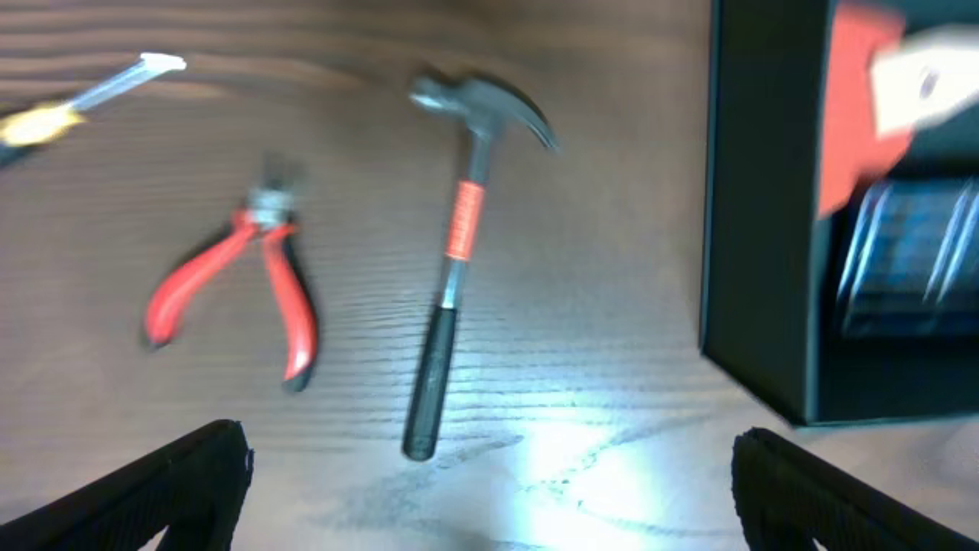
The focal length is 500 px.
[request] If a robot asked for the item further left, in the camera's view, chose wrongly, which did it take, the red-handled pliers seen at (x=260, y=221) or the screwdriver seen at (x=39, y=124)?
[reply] the red-handled pliers
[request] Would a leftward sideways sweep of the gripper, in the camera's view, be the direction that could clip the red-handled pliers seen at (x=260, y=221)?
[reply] yes
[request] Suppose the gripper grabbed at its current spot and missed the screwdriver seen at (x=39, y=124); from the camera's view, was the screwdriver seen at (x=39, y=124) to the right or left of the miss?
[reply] left
